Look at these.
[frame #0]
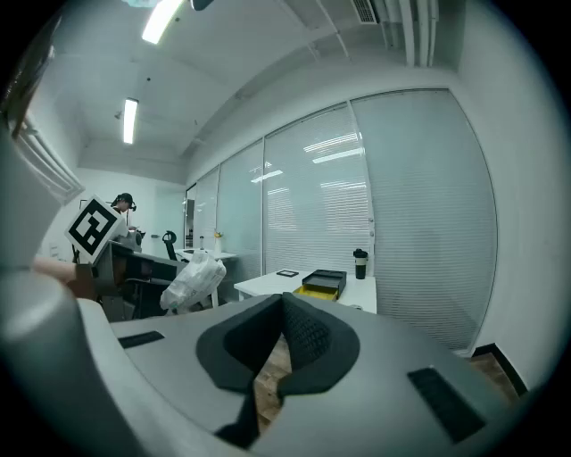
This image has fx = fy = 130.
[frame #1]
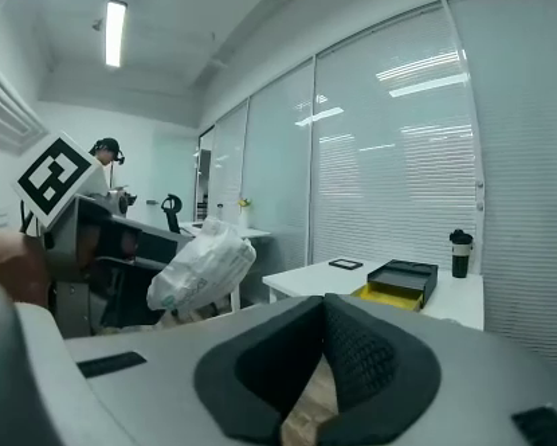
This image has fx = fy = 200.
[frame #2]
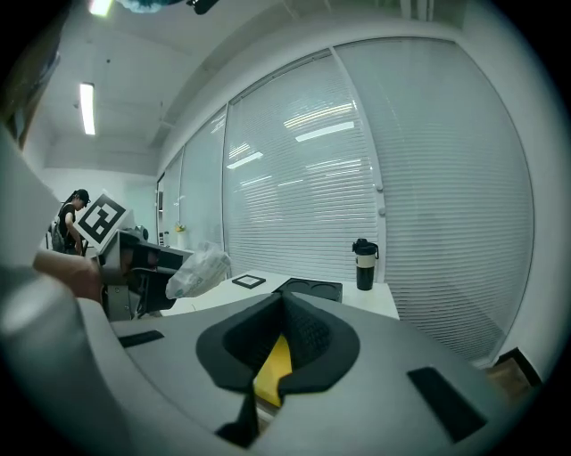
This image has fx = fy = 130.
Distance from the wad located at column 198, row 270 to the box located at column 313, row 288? 0.36 m
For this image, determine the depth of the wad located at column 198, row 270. 0.14 m
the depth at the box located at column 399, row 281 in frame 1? 0.59 m
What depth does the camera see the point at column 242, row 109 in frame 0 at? 1.98 m
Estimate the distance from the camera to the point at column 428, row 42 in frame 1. 0.66 m
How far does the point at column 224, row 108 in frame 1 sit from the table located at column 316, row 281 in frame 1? 2.91 m
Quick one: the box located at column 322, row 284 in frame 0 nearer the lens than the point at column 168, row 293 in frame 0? Nope
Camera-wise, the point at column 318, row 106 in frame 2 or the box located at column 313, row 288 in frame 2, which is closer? The box located at column 313, row 288 in frame 2
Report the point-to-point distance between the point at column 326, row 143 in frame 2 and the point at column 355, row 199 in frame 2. 0.33 m
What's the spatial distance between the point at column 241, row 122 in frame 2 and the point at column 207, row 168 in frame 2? 0.56 m
